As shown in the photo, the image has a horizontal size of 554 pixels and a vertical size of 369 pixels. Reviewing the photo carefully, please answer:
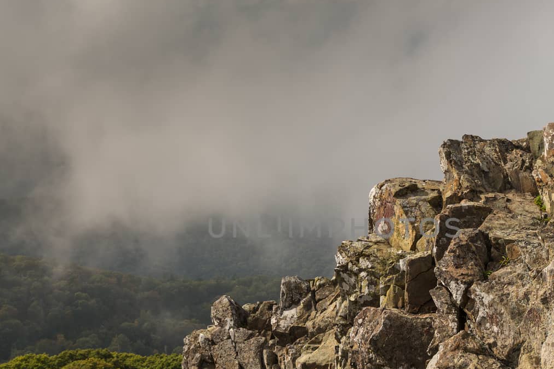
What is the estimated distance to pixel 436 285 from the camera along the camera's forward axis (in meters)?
26.2

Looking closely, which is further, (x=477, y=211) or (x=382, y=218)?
(x=382, y=218)

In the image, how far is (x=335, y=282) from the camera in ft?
139

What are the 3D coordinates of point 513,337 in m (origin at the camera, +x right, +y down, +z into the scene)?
(9.01, 5.84, 19.82)

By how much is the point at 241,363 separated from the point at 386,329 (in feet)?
73.3

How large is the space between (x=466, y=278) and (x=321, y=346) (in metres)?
16.5

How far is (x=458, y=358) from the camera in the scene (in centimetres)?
1958

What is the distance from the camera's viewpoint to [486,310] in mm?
21295

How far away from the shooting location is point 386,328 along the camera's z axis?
915 inches

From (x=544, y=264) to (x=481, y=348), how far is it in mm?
4404

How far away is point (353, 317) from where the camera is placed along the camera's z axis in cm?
3414

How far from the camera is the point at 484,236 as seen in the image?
2426 cm

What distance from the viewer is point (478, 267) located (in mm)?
23168

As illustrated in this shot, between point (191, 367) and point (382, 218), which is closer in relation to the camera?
point (382, 218)

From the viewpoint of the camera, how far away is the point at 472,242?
78.5ft

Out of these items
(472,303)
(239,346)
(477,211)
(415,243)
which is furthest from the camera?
(239,346)

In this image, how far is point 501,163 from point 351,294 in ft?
40.3

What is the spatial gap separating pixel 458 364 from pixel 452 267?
541cm

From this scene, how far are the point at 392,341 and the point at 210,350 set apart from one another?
24945 mm

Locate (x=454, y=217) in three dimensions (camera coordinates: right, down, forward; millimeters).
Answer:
(9089, 1663, 27293)

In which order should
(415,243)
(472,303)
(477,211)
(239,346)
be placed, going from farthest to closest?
(239,346) → (415,243) → (477,211) → (472,303)

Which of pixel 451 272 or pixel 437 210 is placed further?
pixel 437 210

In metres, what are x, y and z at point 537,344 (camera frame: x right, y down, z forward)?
(9.34, 5.73, 18.53)
